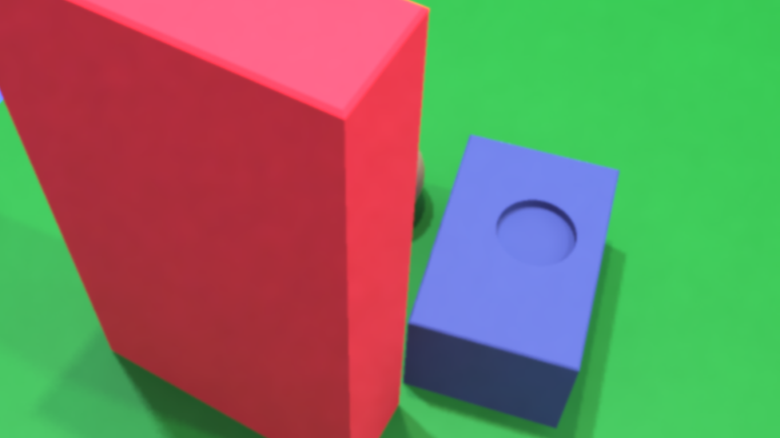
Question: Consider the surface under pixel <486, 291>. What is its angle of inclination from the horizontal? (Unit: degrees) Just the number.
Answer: 0

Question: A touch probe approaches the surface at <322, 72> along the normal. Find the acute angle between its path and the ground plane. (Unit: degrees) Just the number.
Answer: 90

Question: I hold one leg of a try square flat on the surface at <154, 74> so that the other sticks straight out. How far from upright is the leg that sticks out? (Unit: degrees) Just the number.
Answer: 90

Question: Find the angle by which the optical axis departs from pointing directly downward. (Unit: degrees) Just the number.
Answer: 35

